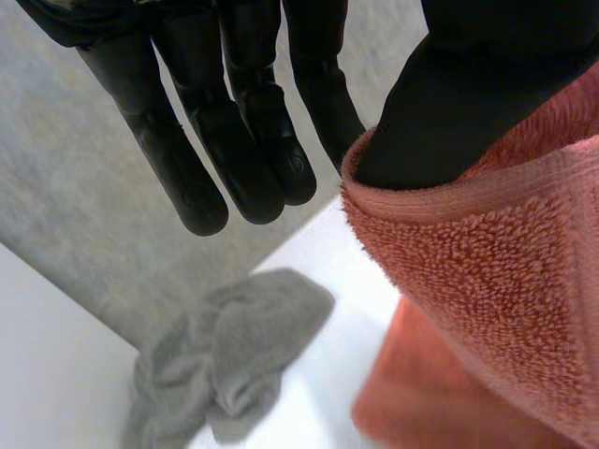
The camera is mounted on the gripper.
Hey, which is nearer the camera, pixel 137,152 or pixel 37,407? pixel 37,407
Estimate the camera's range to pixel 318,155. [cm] 70.7
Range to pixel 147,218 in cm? 64.4
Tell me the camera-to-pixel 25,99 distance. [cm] 55.3
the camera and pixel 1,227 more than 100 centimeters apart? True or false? false
